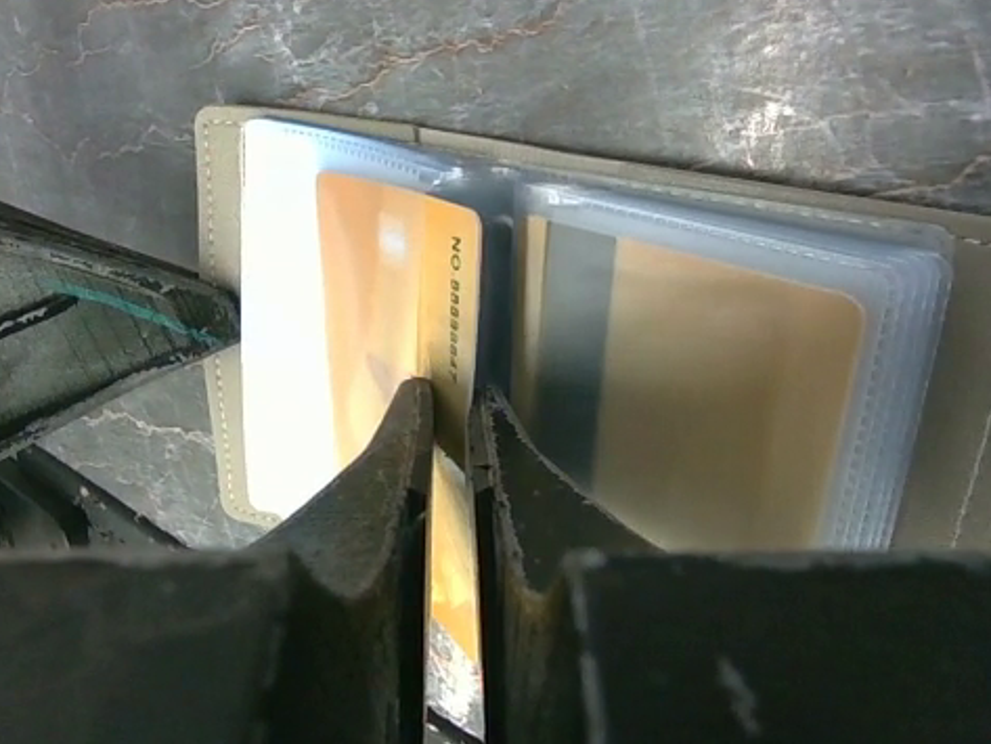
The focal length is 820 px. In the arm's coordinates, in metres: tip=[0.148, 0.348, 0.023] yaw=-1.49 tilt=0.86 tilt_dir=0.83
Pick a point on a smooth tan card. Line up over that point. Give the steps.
Smooth tan card: at (373, 304)
Spot straight below the gripper: (494, 382)
Gap right in the image ≈ -0.021 m
Gap up in the image ≈ 0.014 m
Image right, in the arm's axes = (cos(yaw), sin(yaw)) = (cos(-1.49), sin(-1.49)) = (0.081, -0.997)
Image up, in the arm's axes = (-sin(yaw), cos(yaw)) = (0.997, 0.081)
Move = gap right × image right + gap up × image up = -0.021 × (0.081, -0.997) + 0.014 × (0.997, 0.081) = (0.012, 0.022) m
Goal = tip + move = (0.148, 0.348) + (0.012, 0.022) = (0.160, 0.370) m
Distance to move = √(0.012² + 0.022²) = 0.025 m
Lined up before the move (within 0.02 m)? 0.025 ≥ 0.02, so no
